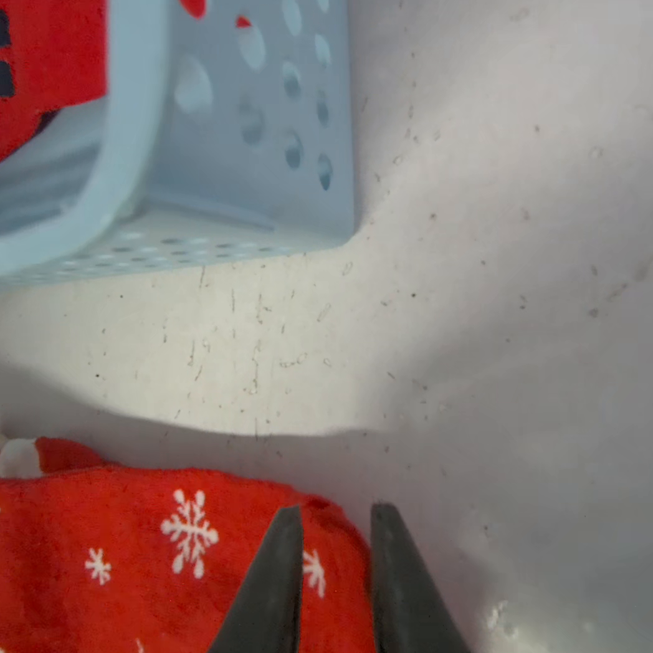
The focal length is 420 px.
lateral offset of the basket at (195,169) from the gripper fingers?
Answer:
21 mm to the left
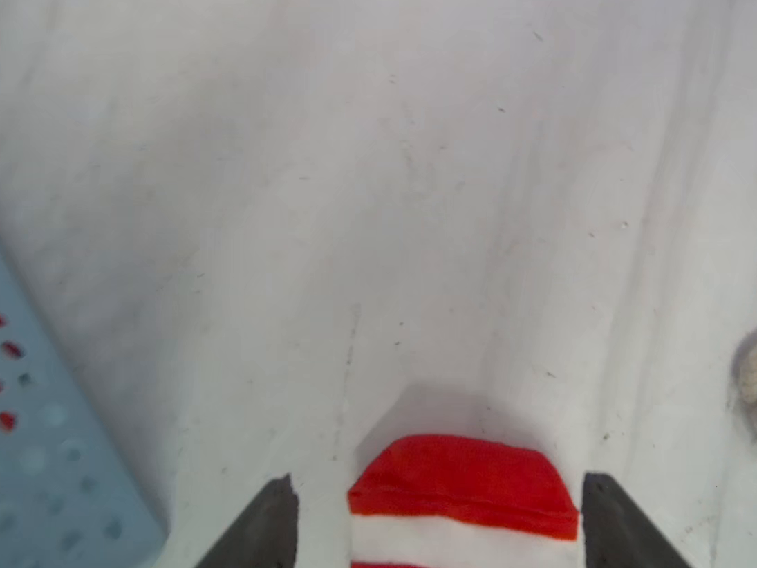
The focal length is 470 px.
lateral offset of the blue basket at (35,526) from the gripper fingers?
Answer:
114 mm to the left
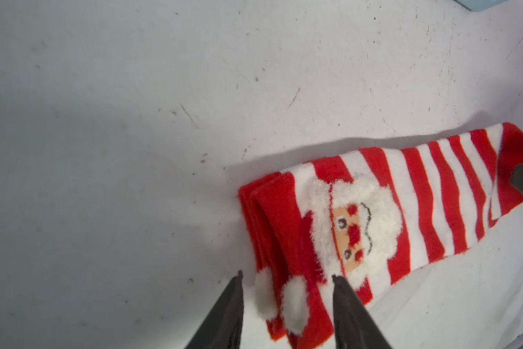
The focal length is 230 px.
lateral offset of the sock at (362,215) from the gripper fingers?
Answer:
39 mm to the right
